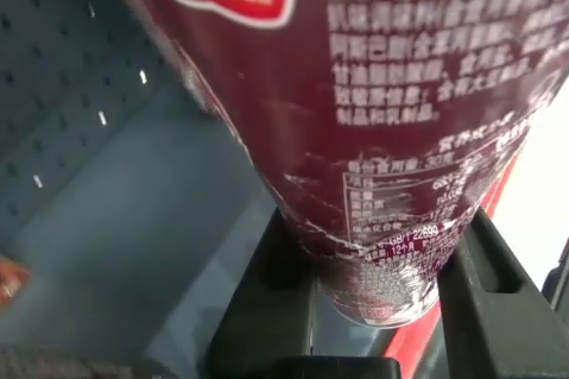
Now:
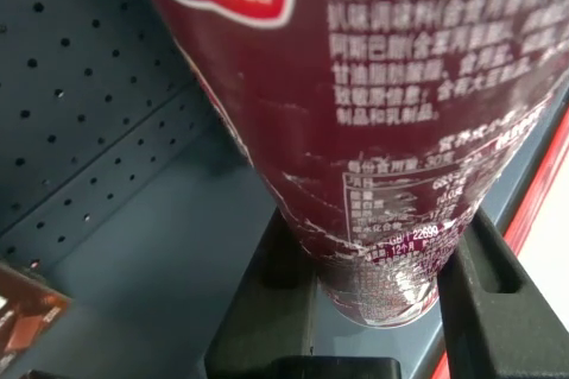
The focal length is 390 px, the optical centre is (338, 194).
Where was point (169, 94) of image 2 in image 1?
[111, 46]
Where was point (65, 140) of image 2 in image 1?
out of view
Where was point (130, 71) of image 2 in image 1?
[58, 22]
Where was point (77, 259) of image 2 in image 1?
[35, 231]
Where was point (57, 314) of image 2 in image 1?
[19, 288]
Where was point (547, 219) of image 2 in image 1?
[528, 152]
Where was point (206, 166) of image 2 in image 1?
[164, 124]
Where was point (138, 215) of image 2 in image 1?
[96, 181]
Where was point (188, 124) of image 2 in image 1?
[139, 79]
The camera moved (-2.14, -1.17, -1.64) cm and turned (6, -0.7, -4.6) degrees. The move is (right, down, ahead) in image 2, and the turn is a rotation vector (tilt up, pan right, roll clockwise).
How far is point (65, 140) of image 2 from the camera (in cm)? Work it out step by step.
Match in image 1: out of view, so can't triangulate
Estimated depth ~ 28.5 cm
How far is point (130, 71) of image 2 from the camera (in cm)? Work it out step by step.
Match in image 1: (58, 22)
Lens distortion: small
Corrected for the turn = (58, 22) rotated by (-6, 0.7, 4.6) degrees = (89, 50)
Parallax in x = 89 - 130 = -41 px
Pixels from centre = 89 - 338 = -249 px
Depth = (focal length * move right - pixels from centre * move ahead) / parallax = (390 * (-2.14) - (-249) * (-1.64)) / (-41) = (-834.6 - 408.36) / (-41) = -1242.96 / (-41) = 30.3 cm
